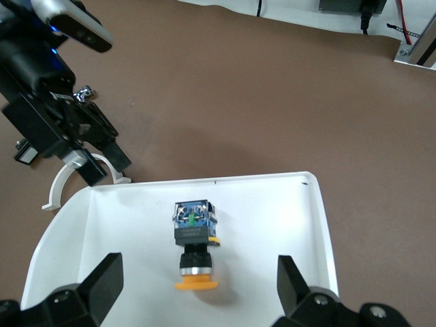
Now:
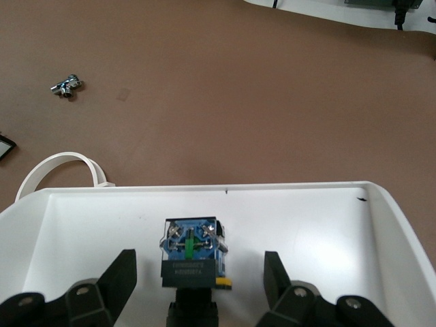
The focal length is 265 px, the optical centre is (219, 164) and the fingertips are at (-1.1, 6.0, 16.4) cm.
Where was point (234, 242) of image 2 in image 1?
[221, 216]
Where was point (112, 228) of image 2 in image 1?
[138, 212]
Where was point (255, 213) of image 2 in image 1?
[234, 196]
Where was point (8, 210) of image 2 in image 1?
[65, 205]
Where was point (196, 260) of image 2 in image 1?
[196, 227]
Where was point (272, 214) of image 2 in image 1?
[246, 196]
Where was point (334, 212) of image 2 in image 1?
[286, 193]
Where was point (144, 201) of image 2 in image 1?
[159, 192]
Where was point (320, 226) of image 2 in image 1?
[277, 203]
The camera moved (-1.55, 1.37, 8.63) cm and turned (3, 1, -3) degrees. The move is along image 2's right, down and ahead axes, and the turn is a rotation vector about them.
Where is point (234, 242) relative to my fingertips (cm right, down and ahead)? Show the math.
Match in image 1: (221, 216)
Lens distortion: small
Without the rotation = (221, 216) rotated by (-3, -1, 3) degrees = (213, 230)
Disparity in x = 213 - 234 = -21 px
Pixels from centre = 213 - 219 = -6 px
Depth = (focal length × move right - pixels from centre × move ahead) / disparity = (265 × (-1.55) - (-6) × 8.63) / (-21) = (-410.75 - (-51.78)) / (-21) = -358.97 / (-21) = 17.1 cm
Right of the camera = (x - centre x) × depth / focal length = (234 - 219) × 17.1 / 265 = 1.0 cm
Down from the camera = (y - centre y) × depth / focal length = (242 - 164) × 17.1 / 265 = 5.0 cm
Offset = (right, down, depth) - fingertips = (1.0, 5.0, 17.1) - (-1.1, 6.0, 16.4) = (2.1, -1.0, 0.7) cm
Between the fingers? maybe
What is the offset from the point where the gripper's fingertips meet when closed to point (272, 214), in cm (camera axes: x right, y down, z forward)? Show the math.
Match in image 1: (246, 196)
Lens distortion: small
Without the rotation = (246, 196) rotated by (-3, -1, 3) degrees = (239, 211)
Disparity in x = 239 - 272 = -33 px
Pixels from centre = 239 - 219 = 20 px
Depth = (focal length × move right - pixels from centre × move ahead) / disparity = (265 × (-1.55) - 20 × 8.63) / (-33) = (-410.75 - 172.6) / (-33) = -583.35 / (-33) = 17.7 cm
Right of the camera = (x - centre x) × depth / focal length = (272 - 219) × 17.7 / 265 = 3.5 cm
Down from the camera = (y - centre y) × depth / focal length = (214 - 164) × 17.7 / 265 = 3.3 cm
Offset = (right, down, depth) - fingertips = (3.5, 3.3, 17.7) - (-1.1, 6.0, 16.4) = (4.6, -2.7, 1.3) cm
Between the fingers? no
